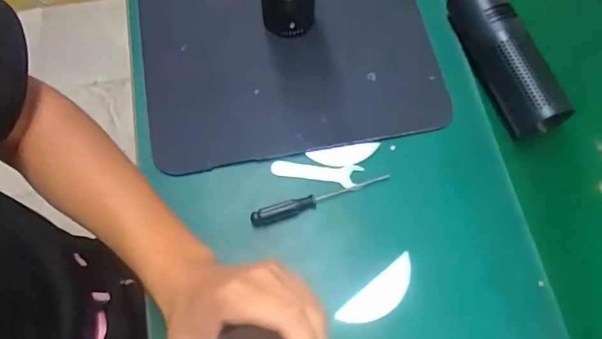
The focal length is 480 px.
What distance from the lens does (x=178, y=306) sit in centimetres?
32.3

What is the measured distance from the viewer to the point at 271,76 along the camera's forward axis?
1.751ft

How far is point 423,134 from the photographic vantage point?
0.464 m

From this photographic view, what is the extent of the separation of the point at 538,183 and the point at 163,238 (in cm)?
137.7

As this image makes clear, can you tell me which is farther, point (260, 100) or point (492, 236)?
point (260, 100)

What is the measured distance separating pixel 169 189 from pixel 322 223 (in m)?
0.144

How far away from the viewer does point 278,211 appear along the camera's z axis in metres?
0.429

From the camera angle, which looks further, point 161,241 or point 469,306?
point 469,306

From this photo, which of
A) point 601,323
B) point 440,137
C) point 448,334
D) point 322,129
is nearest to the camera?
point 448,334

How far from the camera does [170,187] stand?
1.440ft

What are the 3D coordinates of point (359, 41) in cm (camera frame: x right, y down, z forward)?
(7.1, -15.6, 58.3)

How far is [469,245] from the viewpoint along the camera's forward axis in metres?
0.439

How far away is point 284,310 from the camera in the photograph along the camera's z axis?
0.272 metres

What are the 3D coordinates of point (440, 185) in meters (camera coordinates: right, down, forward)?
(0.132, 0.015, 0.450)

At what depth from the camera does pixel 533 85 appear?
435mm

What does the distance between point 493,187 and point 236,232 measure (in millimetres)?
242

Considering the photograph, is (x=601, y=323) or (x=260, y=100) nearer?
(x=260, y=100)

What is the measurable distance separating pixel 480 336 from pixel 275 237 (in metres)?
0.197

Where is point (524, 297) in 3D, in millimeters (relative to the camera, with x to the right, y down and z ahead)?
(196, 113, 420)

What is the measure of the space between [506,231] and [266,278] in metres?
0.251

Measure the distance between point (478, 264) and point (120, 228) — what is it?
310 millimetres

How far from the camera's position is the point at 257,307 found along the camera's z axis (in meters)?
0.275

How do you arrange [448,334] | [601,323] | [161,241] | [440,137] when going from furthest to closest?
[601,323] > [440,137] > [448,334] > [161,241]
